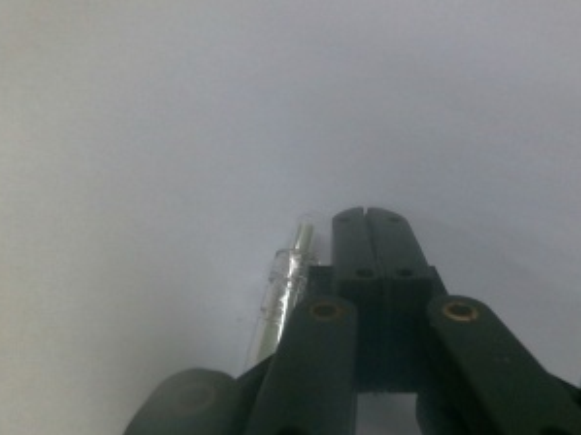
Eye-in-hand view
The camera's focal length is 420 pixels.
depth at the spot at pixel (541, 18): 0.142 metres
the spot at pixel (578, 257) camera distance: 0.106 metres
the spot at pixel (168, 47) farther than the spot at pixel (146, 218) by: 0.026 metres
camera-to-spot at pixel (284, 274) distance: 0.109 metres
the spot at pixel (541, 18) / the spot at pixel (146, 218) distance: 0.149 metres
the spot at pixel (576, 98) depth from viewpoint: 0.127 metres
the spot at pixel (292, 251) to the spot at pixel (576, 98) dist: 0.103 metres
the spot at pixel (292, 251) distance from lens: 0.113 metres
